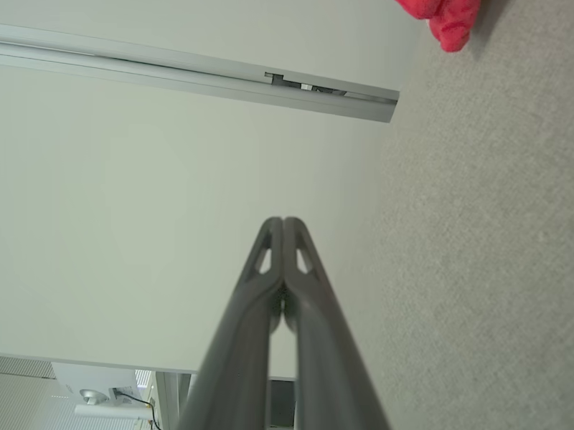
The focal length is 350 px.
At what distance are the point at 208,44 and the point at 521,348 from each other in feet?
2.077

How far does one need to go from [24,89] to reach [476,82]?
0.765 meters

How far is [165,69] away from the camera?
645 mm

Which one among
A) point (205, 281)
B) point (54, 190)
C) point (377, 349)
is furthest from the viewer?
point (205, 281)

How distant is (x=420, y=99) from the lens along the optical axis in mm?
314

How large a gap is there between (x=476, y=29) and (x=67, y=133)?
744 mm

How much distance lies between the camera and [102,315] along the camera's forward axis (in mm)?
1048

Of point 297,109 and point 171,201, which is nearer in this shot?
point 297,109

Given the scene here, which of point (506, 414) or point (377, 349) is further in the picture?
point (377, 349)

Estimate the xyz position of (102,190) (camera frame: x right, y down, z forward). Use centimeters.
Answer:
(-41.3, -5.6, 78.7)

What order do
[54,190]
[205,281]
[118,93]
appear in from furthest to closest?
1. [205,281]
2. [54,190]
3. [118,93]

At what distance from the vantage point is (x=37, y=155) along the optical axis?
0.730 metres

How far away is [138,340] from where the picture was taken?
1.129 meters

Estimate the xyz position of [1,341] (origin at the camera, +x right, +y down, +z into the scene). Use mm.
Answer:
(-913, 405, 1103)

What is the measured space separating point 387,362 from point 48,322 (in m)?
1.123

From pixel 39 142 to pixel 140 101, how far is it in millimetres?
242

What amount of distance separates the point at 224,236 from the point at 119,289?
36.4 cm

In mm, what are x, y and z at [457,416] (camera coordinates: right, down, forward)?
(102, 121, 209)

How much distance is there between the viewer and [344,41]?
61.7cm

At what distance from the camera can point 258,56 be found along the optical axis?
2.069 feet

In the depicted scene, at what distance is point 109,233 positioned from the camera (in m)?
0.865

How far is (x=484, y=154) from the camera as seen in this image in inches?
8.27
